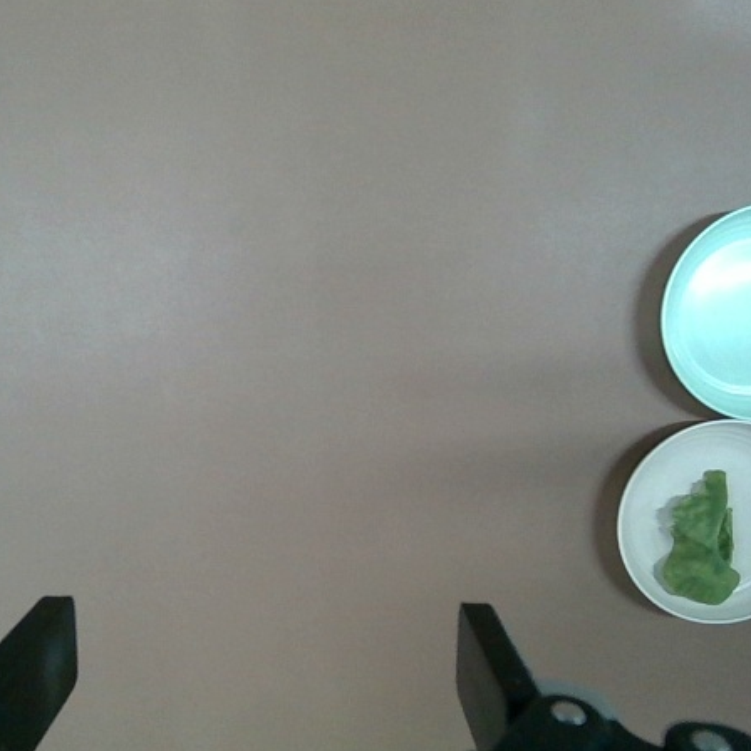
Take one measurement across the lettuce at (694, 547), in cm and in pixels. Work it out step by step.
True size ≈ 10.8 cm
Opposite edges: (689, 493), (701, 603)
Size in pixels = √((701 − 689)² + (603 − 493)²) = 111 px
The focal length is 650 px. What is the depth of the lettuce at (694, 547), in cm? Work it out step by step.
Distance from the camera = focal length × true size / size in pixels = 650 × 10.8 / 111 = 63.2 cm
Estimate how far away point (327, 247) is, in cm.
60.6
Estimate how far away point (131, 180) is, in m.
0.601
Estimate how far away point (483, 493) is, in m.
0.631
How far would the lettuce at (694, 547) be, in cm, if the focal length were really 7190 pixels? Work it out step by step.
Distance from the camera = focal length × true size / size in pixels = 7190 × 10.8 / 111 = 699.6 cm
